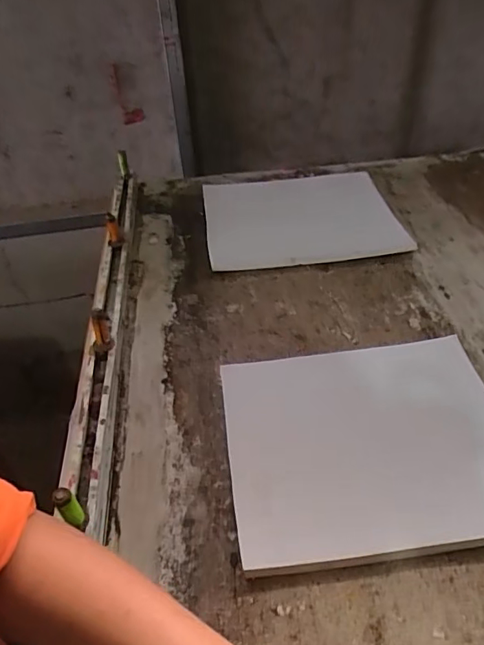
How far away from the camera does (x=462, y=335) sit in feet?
1.73

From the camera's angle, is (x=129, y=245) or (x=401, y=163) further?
(x=401, y=163)

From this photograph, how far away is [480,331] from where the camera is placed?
1.748ft

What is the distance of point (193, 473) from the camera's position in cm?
42.8

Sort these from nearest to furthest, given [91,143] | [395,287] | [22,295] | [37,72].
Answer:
1. [395,287]
2. [37,72]
3. [91,143]
4. [22,295]

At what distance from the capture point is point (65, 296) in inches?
49.18

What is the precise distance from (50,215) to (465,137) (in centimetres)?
105.4

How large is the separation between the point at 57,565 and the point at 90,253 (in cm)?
101.1

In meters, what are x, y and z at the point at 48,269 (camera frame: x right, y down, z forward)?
(-0.497, -0.135, 1.243)

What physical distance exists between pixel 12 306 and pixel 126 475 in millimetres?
988

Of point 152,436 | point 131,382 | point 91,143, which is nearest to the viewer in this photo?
point 152,436

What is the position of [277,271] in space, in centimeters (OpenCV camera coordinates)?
(4.6, -6.6, 62.5)

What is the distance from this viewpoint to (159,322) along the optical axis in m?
0.57

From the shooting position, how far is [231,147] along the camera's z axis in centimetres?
112.7

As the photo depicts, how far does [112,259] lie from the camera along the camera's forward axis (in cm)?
63.7

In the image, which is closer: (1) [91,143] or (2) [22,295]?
(1) [91,143]

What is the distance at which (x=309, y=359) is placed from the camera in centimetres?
50.0

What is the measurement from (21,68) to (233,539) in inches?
40.37

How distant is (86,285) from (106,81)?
0.48m

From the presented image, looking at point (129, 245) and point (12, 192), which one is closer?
point (129, 245)

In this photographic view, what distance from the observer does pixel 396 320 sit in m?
0.56

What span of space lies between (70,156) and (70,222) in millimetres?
153

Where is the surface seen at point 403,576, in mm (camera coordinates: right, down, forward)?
(119, 188, 358)
